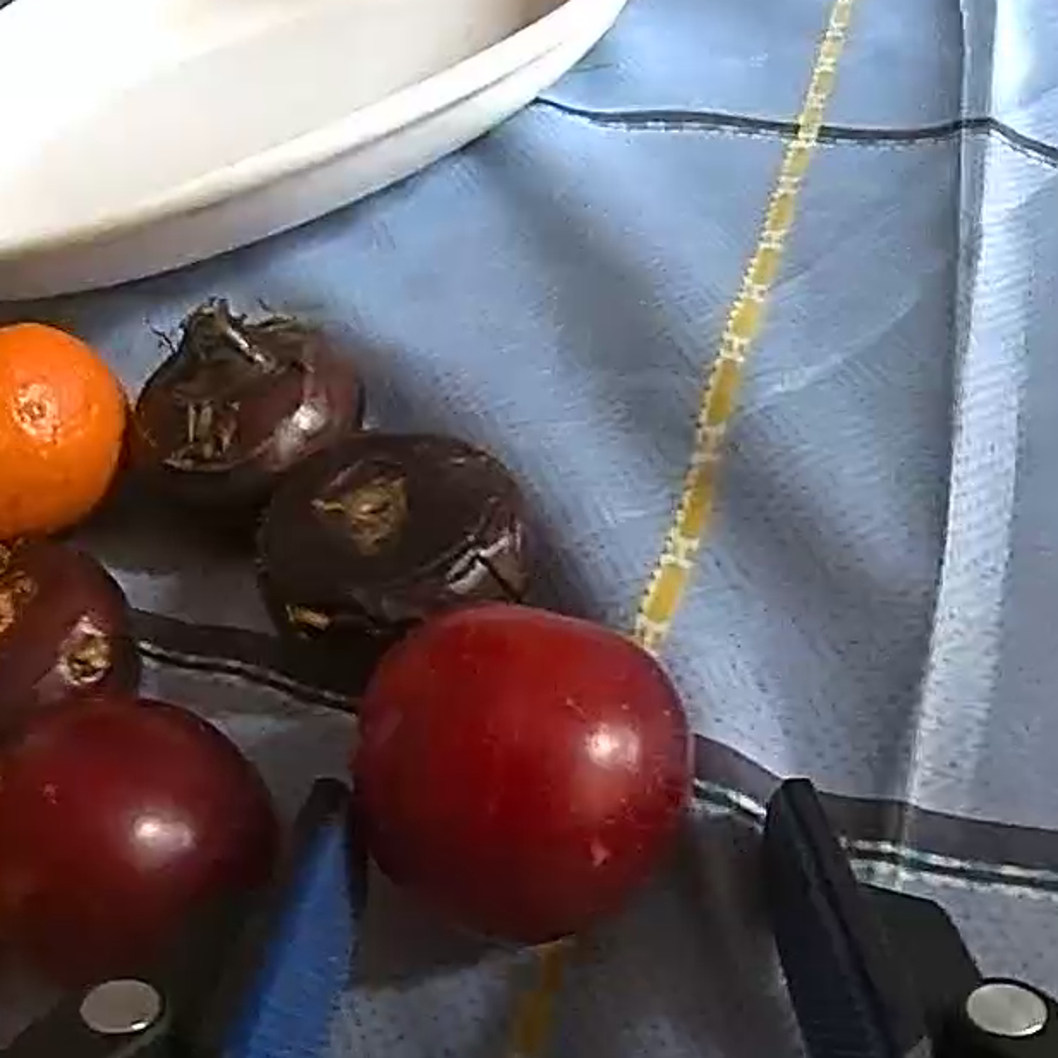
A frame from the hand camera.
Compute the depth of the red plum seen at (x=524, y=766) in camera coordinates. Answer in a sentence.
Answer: In this image, the depth of the red plum seen at (x=524, y=766) is roughly 10.5cm.
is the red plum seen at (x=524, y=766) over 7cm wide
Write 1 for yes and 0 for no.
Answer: 0
